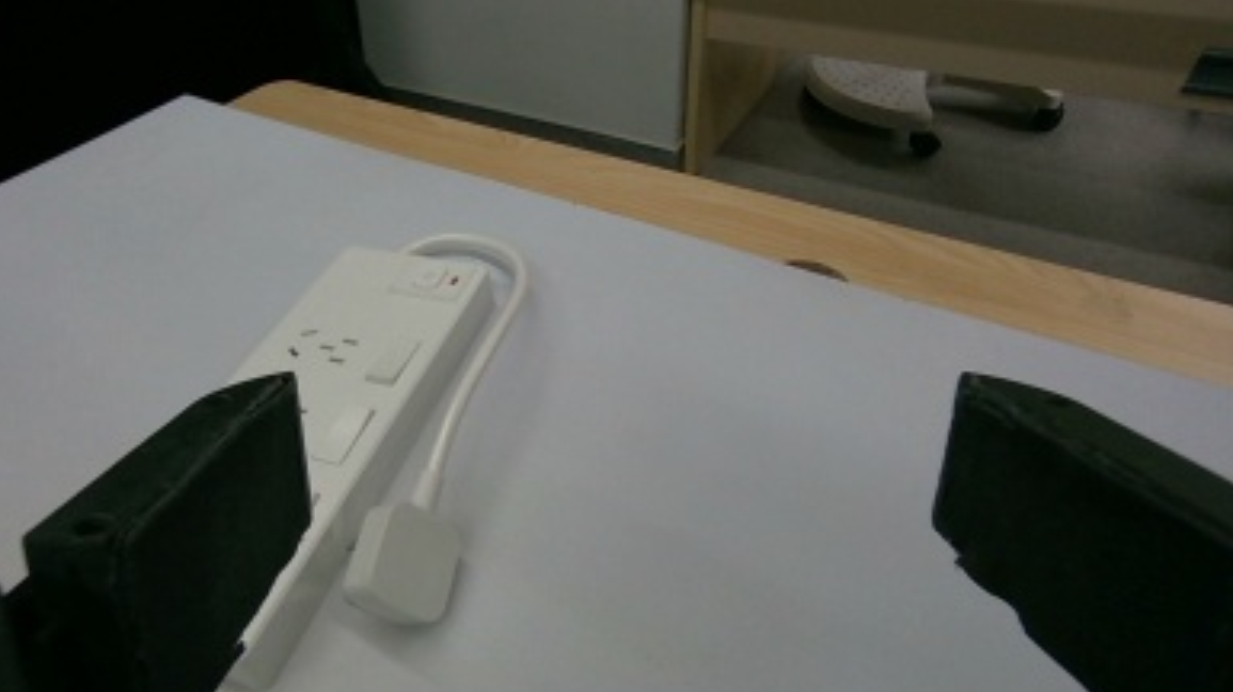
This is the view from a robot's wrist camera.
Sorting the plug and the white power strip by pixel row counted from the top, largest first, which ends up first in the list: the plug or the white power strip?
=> The plug.
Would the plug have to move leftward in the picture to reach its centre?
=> No.
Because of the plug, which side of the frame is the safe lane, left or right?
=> Right.
